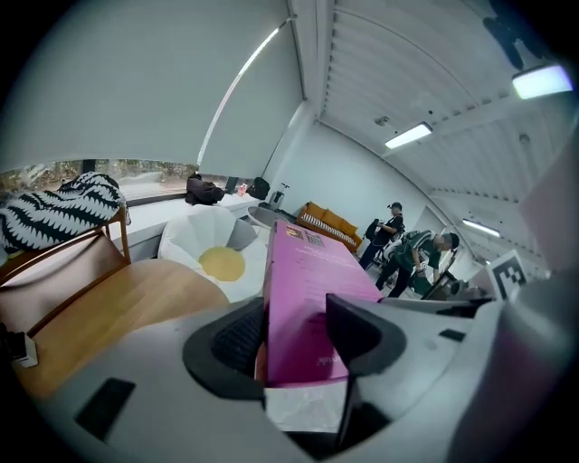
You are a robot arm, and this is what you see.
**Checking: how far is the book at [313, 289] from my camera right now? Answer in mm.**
112 mm

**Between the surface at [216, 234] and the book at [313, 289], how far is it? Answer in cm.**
116.8 cm

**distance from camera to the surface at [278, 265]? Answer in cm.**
12.1 cm

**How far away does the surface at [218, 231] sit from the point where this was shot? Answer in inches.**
42.9 in

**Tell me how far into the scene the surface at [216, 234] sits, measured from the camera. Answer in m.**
1.080 m

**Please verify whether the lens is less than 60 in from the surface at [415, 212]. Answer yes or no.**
no

